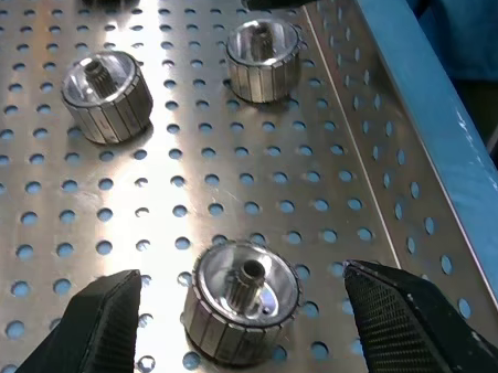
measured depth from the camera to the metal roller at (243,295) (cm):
13
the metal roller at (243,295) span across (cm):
3
